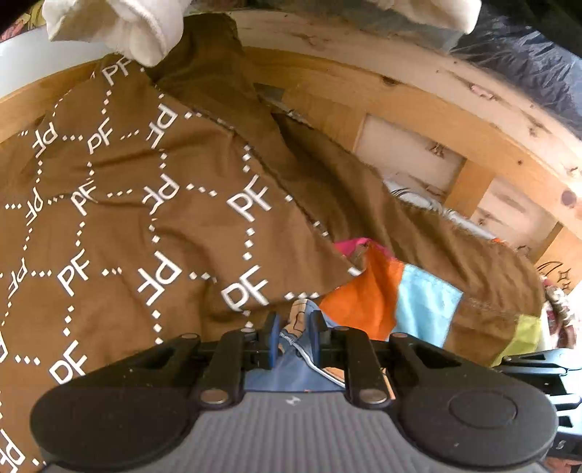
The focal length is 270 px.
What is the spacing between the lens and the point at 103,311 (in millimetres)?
151

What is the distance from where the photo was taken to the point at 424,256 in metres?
0.205

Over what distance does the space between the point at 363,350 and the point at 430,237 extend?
0.176m

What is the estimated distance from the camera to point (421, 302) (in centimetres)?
18.0

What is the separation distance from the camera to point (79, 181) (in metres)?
0.177

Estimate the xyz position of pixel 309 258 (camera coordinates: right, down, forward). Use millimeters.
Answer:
(12, 3, 187)

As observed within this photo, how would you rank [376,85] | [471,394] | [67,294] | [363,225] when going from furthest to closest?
[376,85], [363,225], [67,294], [471,394]

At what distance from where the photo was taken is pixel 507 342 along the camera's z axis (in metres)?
0.166

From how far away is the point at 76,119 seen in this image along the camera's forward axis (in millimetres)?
171

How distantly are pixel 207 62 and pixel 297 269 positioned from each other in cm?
22.6

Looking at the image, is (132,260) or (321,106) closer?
(132,260)

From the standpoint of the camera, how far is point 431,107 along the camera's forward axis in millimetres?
265

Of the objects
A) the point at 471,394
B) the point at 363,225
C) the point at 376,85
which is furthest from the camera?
the point at 376,85

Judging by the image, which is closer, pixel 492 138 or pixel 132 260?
pixel 132 260

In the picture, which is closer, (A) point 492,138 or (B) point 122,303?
(B) point 122,303

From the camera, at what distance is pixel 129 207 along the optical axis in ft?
0.577

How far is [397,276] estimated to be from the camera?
18.5 cm

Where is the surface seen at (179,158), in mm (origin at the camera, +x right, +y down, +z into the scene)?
(-85, -73, 185)

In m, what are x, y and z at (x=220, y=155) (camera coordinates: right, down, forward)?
(-0.052, -0.073, 0.185)

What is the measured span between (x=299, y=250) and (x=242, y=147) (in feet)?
0.283

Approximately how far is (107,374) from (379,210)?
221mm

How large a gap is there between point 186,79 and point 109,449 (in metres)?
0.280

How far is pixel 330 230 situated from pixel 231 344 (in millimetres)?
147
